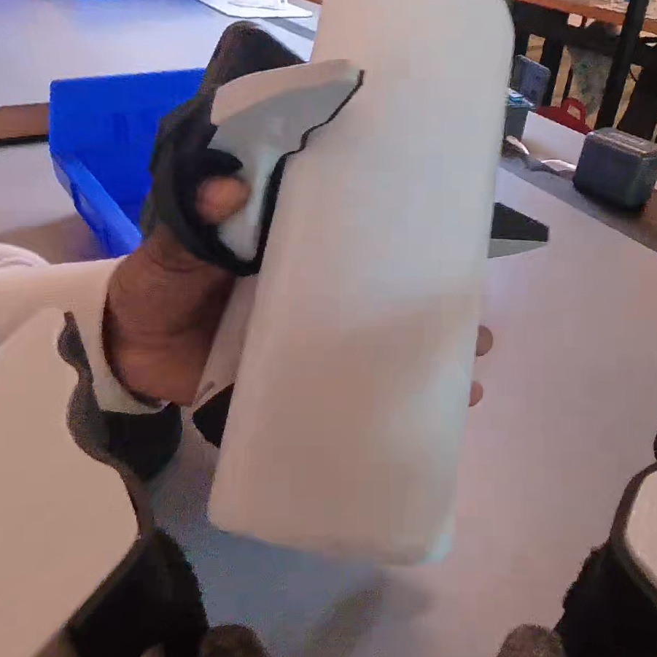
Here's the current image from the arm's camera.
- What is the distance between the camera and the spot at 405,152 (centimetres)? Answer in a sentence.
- From the lens, the spot at 405,152 is about 16.4 cm away.
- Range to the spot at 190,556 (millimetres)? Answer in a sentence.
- From where the picture was taken, the spot at 190,556 is about 268 mm away.
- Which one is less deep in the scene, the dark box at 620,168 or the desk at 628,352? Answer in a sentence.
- From the camera's viewpoint, the closer of the dark box at 620,168 and the desk at 628,352 is the desk.
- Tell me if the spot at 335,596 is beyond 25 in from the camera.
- Nope
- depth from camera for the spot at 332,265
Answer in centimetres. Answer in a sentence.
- The camera sees the spot at 332,265 at a depth of 16.2 cm.
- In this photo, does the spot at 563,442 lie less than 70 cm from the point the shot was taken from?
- Yep
